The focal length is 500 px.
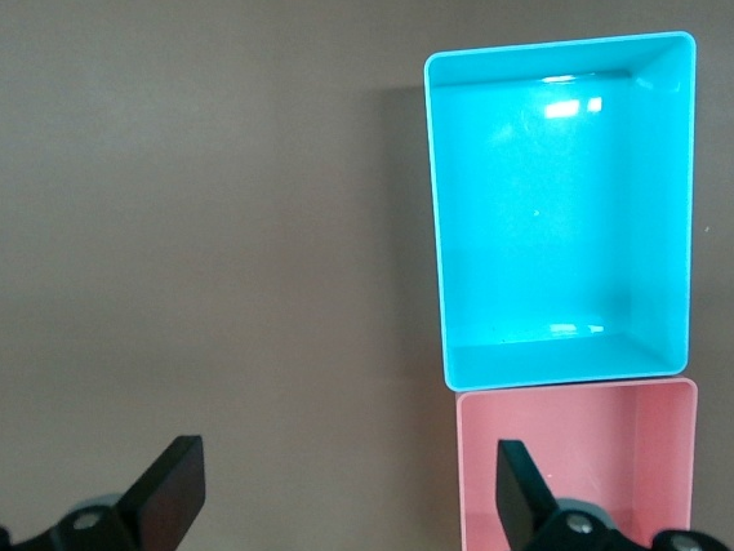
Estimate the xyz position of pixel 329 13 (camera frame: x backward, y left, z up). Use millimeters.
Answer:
(-534, 40, 283)

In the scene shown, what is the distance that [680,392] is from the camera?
505mm

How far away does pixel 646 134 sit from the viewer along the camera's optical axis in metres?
0.506

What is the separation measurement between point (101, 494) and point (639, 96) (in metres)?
0.802

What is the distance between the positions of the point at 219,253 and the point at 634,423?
539mm

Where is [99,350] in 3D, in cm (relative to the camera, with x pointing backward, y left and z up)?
(-61.9, 32.5, -9.1)

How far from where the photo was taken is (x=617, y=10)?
51.6 cm

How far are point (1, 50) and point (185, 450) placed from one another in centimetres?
62.5

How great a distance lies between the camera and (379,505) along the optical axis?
63.7 centimetres

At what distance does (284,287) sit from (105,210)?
225 millimetres

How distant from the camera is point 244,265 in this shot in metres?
0.590

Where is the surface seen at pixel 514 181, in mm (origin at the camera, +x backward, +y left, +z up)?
(-553, -166, 106)

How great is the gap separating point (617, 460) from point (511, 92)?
46.1cm

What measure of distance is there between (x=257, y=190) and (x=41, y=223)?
0.259 m

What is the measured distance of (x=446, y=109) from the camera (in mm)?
544

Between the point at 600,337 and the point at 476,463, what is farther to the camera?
the point at 476,463

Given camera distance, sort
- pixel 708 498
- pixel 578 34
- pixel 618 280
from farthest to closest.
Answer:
pixel 708 498 → pixel 618 280 → pixel 578 34

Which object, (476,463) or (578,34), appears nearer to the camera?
(578,34)

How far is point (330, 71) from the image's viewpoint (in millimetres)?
545

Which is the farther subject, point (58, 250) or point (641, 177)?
point (58, 250)

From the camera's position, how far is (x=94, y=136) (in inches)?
22.55

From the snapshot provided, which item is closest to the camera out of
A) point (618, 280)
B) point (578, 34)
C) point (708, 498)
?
point (578, 34)

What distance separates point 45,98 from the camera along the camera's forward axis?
22.38 inches
